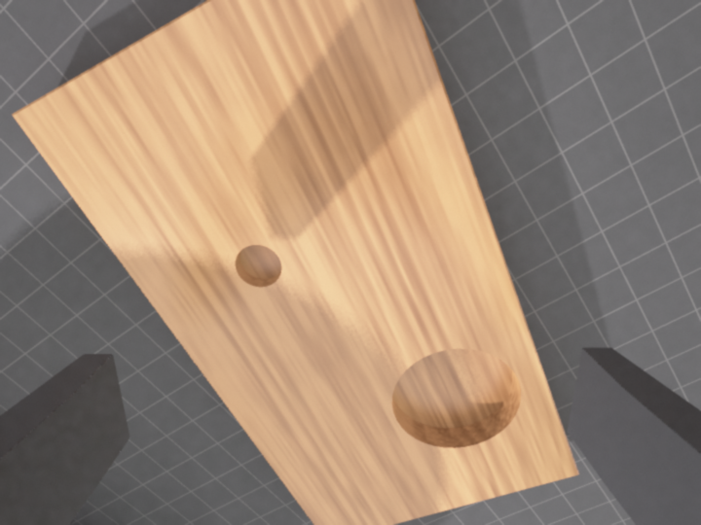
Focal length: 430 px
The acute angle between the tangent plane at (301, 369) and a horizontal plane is 0°.
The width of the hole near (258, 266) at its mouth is 1.3 cm.
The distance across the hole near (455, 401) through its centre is 4.0 cm.
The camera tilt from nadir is 25°.
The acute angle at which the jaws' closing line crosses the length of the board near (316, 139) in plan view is 66°.
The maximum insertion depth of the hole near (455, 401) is 0.9 cm.
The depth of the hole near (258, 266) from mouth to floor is 0.5 cm.
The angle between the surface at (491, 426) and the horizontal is 90°.
